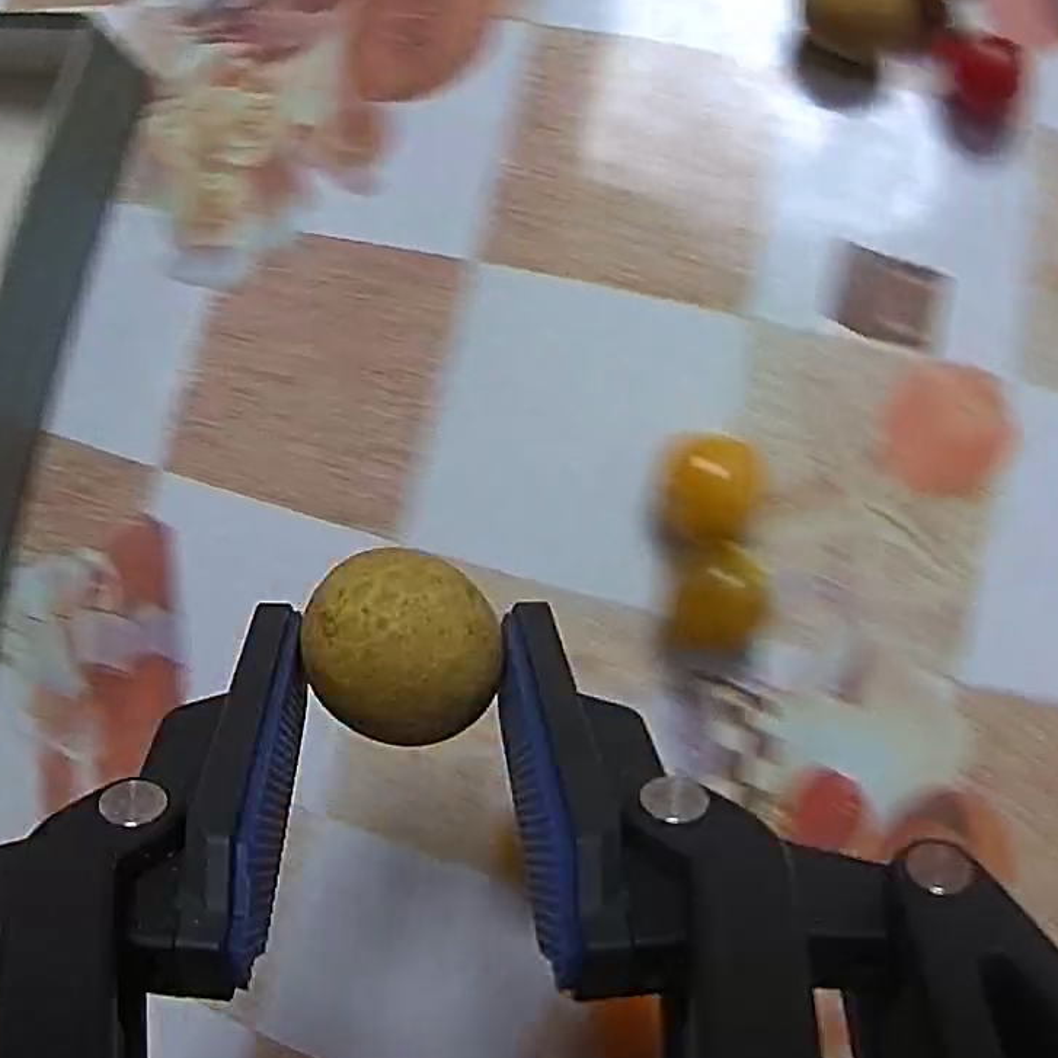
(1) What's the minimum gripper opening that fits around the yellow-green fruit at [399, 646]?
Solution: 26 mm
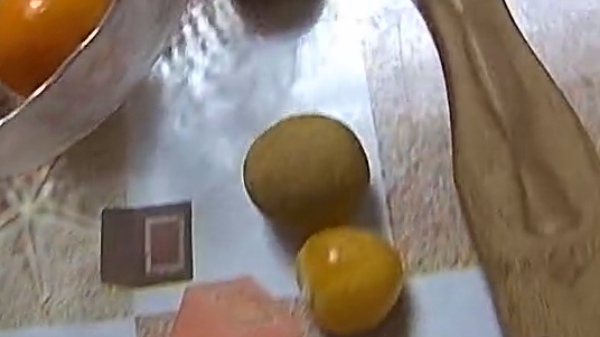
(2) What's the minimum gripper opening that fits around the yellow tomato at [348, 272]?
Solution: 20 mm
